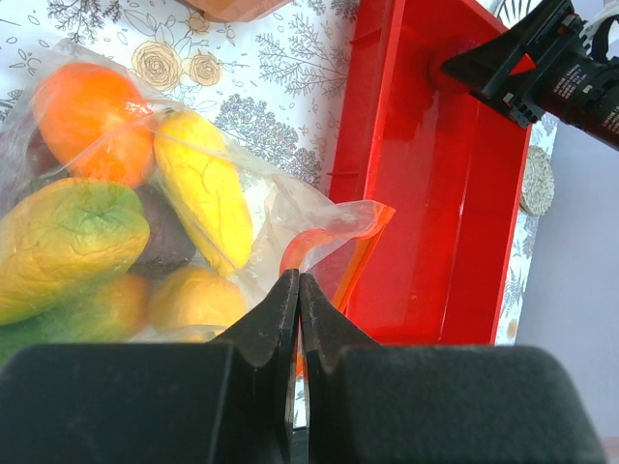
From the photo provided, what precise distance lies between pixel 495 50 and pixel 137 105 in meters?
0.350

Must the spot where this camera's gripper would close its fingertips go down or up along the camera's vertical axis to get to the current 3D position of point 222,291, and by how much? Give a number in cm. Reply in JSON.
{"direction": "down", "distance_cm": 2.2}

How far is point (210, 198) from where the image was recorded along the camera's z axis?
10.19 inches

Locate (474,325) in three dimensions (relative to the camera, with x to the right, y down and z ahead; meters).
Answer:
(0.244, 0.127, 0.534)

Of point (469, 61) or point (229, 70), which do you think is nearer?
point (229, 70)

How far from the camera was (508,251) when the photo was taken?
20.32 inches

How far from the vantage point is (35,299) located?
207 mm

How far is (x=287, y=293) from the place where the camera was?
0.114m

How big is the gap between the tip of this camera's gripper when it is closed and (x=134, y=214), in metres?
0.131

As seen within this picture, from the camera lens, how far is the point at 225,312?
10.47 inches

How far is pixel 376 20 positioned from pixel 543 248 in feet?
1.992

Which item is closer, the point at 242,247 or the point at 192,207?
the point at 192,207

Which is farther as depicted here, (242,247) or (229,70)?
(229,70)

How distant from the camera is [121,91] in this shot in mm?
242

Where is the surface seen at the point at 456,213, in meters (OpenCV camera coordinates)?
(0.228, -0.033, 0.558)

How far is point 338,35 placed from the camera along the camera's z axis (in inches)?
15.99

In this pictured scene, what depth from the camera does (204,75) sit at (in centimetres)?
33.2

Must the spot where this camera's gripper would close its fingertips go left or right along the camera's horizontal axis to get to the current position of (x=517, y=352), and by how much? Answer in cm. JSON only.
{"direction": "right", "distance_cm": 2.0}

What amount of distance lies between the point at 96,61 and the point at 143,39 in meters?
0.042

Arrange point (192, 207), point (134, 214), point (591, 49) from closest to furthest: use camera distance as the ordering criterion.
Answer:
point (134, 214), point (192, 207), point (591, 49)

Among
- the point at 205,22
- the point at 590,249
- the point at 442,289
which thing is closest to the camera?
the point at 205,22

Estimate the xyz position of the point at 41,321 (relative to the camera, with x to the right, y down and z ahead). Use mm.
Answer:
(-162, 53, 232)

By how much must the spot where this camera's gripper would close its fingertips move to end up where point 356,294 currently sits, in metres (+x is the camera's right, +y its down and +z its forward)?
(0.068, 0.053, 0.313)

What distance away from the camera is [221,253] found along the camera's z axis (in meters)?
0.271

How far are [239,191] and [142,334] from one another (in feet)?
0.390

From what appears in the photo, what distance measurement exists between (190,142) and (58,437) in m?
0.242

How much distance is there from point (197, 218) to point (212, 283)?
0.160 ft
